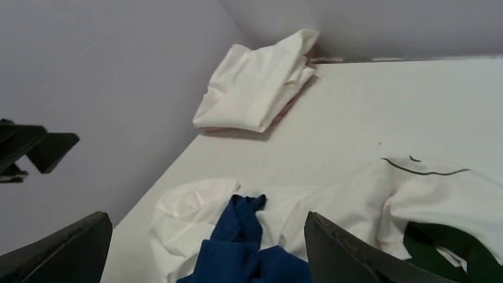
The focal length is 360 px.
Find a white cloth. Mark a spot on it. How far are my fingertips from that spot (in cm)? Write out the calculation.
Where the fingertips would meet: pixel (207, 220), depth ≈ 14.9 cm
White cloth: pixel (254, 82), depth ≈ 79.2 cm
Ahead = object depth − fingertip depth = 79.2 − 14.9 = 64.3 cm
Right of the fingertips ≈ 7.5 cm
Down from the fingertips ≈ -23.0 cm
Total distance = √(ahead² + right² + down²) = √(64.3² + 7.5² + (-23.0)²) = 68.7 cm
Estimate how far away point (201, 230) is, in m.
0.595
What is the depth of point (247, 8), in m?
0.842
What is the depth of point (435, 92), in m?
0.496
